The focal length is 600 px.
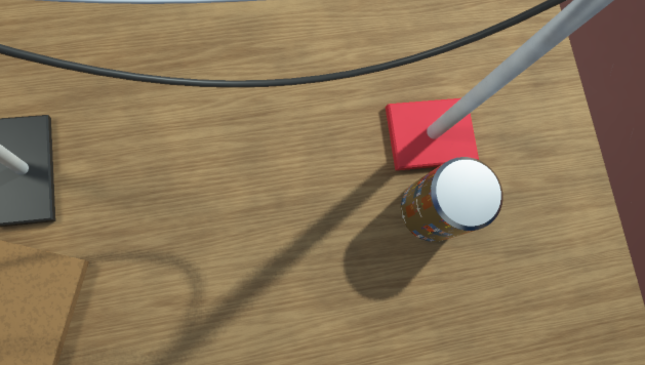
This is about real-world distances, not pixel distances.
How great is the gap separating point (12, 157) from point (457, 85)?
0.503 meters

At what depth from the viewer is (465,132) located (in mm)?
705

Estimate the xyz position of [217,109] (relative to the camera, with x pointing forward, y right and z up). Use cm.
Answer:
(67.7, -12.0, 8.4)

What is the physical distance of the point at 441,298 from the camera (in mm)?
675

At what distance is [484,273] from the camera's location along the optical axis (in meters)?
0.689

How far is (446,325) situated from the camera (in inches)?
26.37

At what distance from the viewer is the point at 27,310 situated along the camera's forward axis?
58.1 centimetres

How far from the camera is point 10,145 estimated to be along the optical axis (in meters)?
0.617

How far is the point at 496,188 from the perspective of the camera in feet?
1.947

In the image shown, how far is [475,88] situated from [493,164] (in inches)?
6.99

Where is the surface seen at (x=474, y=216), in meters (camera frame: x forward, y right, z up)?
(0.584, 0.147, -0.033)

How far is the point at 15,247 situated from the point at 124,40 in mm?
258

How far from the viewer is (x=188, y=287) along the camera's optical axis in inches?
24.88
